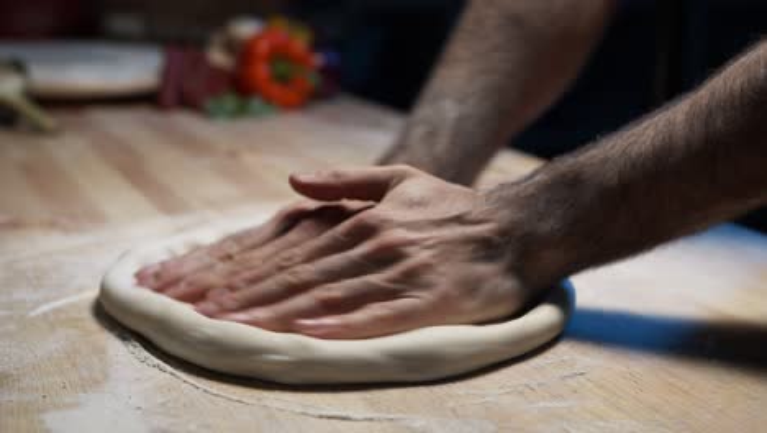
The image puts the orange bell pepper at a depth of 1.333 meters.
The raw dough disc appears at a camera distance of 0.600 meters.
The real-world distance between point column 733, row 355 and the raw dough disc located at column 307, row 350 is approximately 0.220 meters.
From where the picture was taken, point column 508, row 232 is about 0.630 meters away.
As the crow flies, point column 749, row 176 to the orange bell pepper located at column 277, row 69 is 0.809 meters.
